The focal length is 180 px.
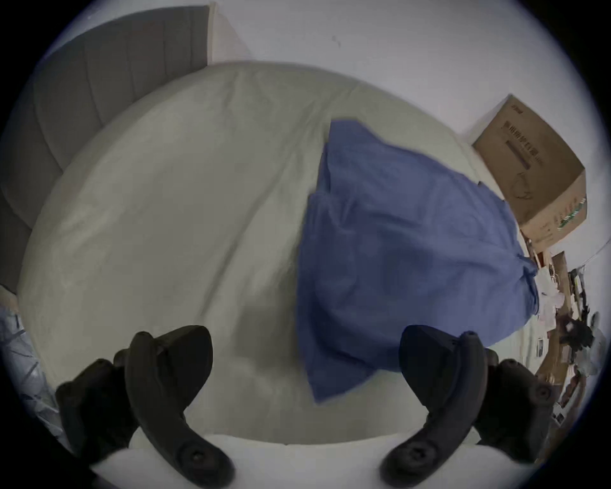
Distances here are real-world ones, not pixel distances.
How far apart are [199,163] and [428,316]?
0.271 m

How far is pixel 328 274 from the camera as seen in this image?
0.131m

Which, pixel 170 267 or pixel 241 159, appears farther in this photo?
pixel 241 159

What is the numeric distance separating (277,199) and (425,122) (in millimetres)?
603

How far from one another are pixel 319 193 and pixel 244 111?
0.646ft

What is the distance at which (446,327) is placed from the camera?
0.424ft

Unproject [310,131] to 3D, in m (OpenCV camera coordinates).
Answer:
(0.006, -0.155, 0.215)

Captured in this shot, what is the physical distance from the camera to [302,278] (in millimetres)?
127

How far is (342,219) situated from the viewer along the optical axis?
0.523ft

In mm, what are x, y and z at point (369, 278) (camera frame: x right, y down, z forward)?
(52, 27, 140)

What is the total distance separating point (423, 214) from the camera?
0.609 feet

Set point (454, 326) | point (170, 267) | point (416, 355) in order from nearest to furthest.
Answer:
point (416, 355)
point (170, 267)
point (454, 326)

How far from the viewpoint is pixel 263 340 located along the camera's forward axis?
103 mm

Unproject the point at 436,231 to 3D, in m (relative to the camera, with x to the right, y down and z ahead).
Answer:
(0.154, -0.016, 0.178)

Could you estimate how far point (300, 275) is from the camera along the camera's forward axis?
5.04 inches

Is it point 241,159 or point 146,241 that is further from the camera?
point 241,159

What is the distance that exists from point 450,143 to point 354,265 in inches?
22.78

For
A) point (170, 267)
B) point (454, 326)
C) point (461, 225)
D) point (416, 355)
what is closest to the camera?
point (416, 355)

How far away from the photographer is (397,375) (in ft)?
0.350

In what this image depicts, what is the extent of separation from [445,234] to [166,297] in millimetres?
287

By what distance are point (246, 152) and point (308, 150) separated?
0.235 ft

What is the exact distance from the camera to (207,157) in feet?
0.533

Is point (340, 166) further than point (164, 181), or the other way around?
point (340, 166)
